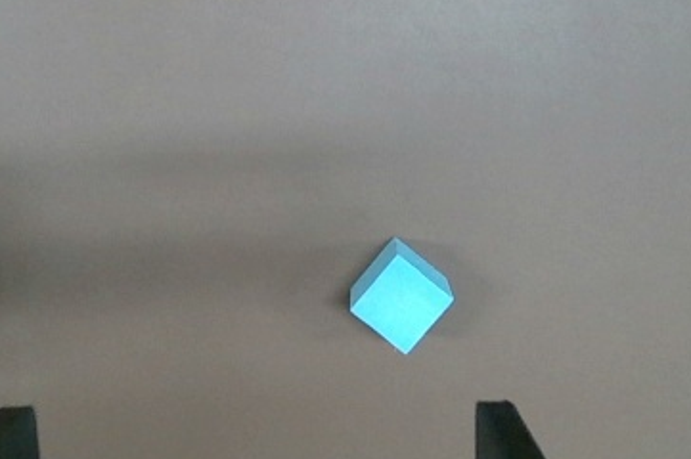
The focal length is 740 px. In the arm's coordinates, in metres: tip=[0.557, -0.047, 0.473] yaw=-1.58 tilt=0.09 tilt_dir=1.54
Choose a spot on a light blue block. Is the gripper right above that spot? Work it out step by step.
Light blue block: pixel (401, 297)
Going straight down, the gripper lands at: (341, 148)
Error right in the picture ≈ 0.048 m
Error up in the picture ≈ -0.113 m
Picture right, in the arm's axes = (cos(yaw), sin(yaw)) = (cos(-1.58), sin(-1.58)) = (-0.009, -1.000)
Picture up, in the arm's axes = (-sin(yaw), cos(yaw)) = (1.000, -0.009)
Move = error right × picture right + error up × picture up = 0.048 × (-0.009, -1.000) + (-0.113) × (1.000, -0.009) = (-0.113, -0.047) m
Target = tip + move = (0.557, -0.047) + (-0.113, -0.047) = (0.444, -0.094) m
Length of the move = √((-0.113)² + (-0.047)²) = 0.122 m
Lined up (within 0.02 m)? 0.122 ≥ 0.02, so no
